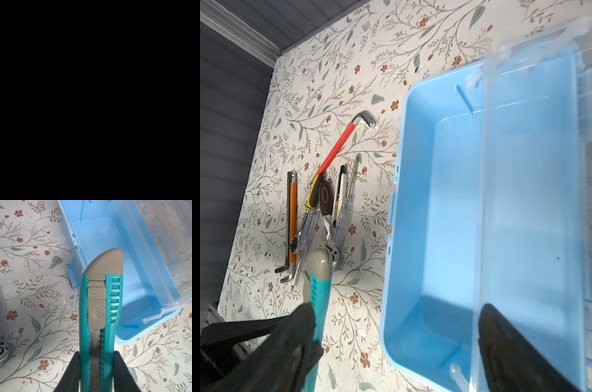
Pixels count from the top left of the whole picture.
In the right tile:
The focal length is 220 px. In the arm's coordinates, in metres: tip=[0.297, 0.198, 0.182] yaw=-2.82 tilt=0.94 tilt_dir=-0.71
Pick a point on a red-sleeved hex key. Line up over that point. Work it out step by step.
Red-sleeved hex key: pixel (336, 149)
Spot straight below the gripper: (488, 285)
Error right in the picture ~ -0.244 m
Error up in the picture ~ 0.213 m
Picture right, in the arm's axes = (cos(yaw), sin(yaw)) = (cos(-2.82), sin(-2.82)) = (-0.949, -0.316)
Picture up, in the arm's axes = (-sin(yaw), cos(yaw)) = (0.316, -0.949)
Move = error right * picture right + error up * picture up = -0.244 * (-0.949, -0.316) + 0.213 * (0.316, -0.949) = (0.299, -0.125) m
Target = tip + move = (0.297, 0.198) + (0.299, -0.125) = (0.596, 0.073) m
Length of the move = sqrt(0.299**2 + (-0.125)**2) = 0.324 m
Already lined up (within 0.02 m)? 0.324 >= 0.02, so no
